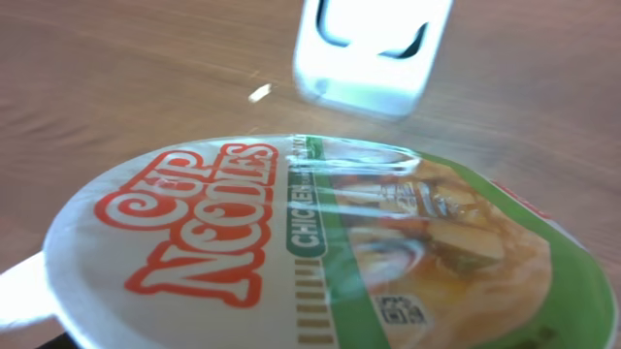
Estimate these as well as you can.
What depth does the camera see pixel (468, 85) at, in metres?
0.250 metres
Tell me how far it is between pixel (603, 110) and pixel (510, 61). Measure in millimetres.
74 millimetres
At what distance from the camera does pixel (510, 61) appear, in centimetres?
24.5 centimetres
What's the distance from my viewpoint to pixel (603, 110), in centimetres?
23.2 centimetres
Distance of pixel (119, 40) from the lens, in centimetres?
31.5 centimetres
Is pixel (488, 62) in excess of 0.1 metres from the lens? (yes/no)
yes
